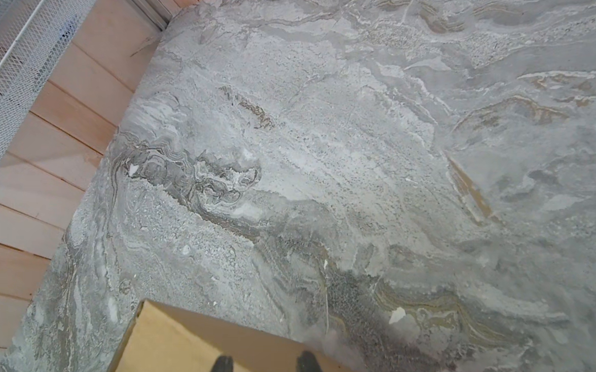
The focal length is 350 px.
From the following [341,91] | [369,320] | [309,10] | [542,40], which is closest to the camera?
[369,320]

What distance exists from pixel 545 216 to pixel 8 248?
2.164 ft

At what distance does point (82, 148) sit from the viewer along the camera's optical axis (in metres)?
0.567

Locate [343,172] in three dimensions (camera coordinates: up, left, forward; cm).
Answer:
(1.2, -3.7, 30.5)

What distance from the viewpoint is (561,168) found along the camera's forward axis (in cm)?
23.3

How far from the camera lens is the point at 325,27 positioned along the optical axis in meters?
0.392

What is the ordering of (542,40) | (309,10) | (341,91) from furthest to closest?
1. (309,10)
2. (341,91)
3. (542,40)

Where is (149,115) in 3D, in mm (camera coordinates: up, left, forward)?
(102, 230, 504)

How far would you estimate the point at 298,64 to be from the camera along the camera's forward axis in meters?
0.389

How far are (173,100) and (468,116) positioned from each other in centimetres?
38.2

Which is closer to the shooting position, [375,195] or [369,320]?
[369,320]

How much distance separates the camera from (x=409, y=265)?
0.251m

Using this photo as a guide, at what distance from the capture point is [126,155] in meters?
0.488

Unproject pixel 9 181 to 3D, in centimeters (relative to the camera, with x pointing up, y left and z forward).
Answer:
(0.6, 44.3, 48.5)

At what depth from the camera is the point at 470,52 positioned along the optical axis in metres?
0.294

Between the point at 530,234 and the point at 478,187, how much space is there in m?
0.040

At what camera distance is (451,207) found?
0.832 ft

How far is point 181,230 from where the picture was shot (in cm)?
37.1

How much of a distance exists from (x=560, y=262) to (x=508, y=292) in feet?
0.104

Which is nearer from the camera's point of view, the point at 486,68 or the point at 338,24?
the point at 486,68

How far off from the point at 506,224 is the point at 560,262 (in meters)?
0.032

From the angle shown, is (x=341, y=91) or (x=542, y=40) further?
(x=341, y=91)

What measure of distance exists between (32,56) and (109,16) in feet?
0.730
